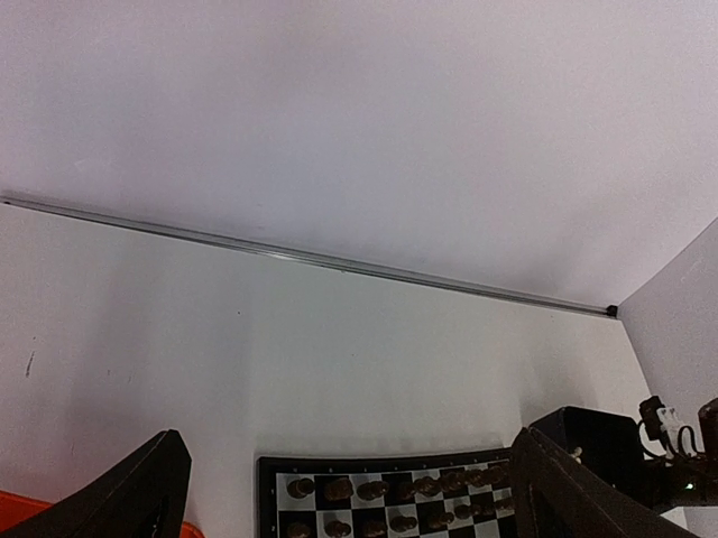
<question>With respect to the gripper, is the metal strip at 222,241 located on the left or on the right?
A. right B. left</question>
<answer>B</answer>
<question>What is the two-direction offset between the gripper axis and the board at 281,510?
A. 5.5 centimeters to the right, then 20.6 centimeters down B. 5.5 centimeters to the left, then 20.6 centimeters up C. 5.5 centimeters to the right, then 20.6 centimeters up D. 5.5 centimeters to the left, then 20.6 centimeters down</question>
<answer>D</answer>
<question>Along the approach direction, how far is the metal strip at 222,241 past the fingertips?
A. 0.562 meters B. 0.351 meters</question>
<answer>B</answer>
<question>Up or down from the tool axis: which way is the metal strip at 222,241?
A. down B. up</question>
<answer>A</answer>
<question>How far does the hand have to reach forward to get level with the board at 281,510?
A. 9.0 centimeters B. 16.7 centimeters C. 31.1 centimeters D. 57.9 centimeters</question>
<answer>A</answer>
